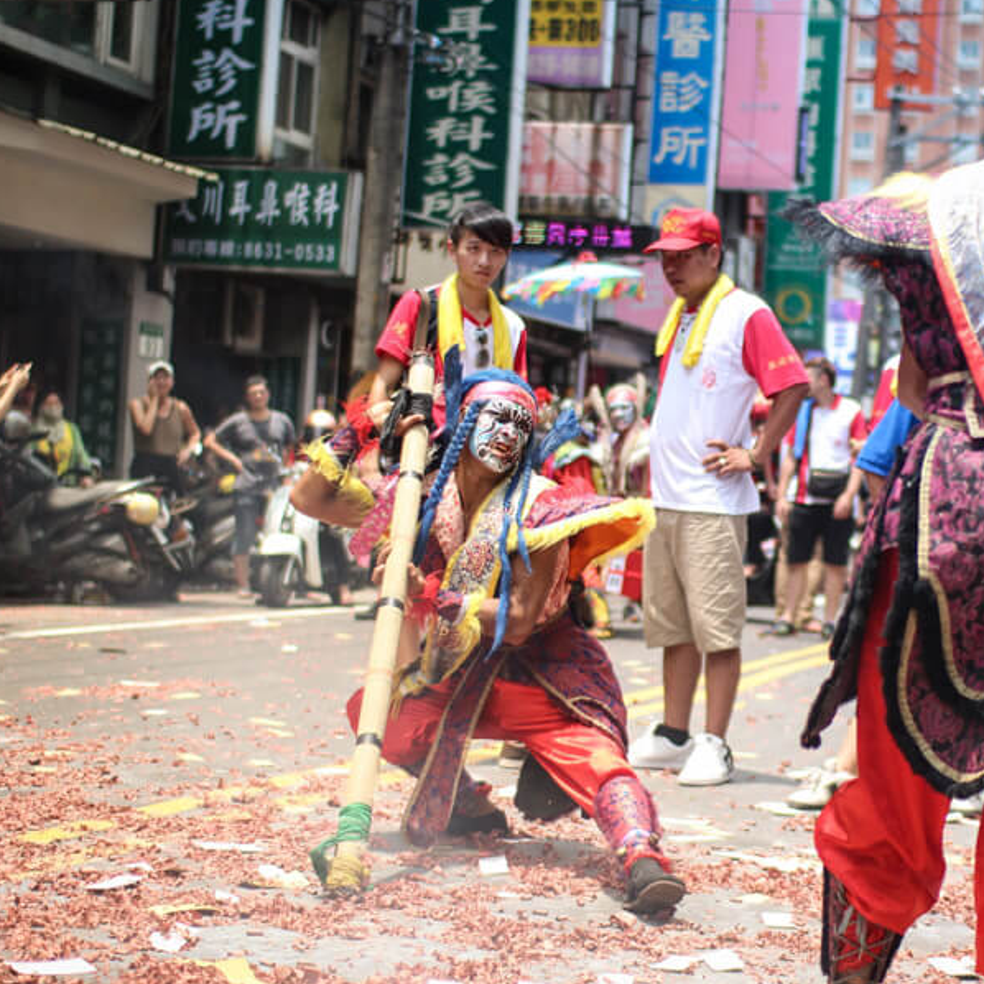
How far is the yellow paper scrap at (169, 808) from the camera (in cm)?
506.6
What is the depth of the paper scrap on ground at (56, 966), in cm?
333.2
